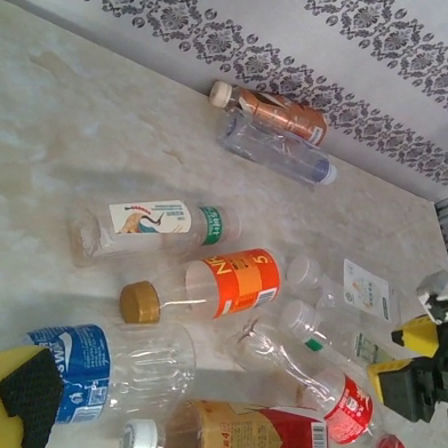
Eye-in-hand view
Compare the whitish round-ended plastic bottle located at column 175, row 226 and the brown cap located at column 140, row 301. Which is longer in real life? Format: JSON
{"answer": "whitish round-ended plastic bottle"}
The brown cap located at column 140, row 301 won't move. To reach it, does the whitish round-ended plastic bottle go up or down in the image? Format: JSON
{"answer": "down"}
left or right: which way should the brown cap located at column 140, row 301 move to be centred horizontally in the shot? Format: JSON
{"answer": "right"}
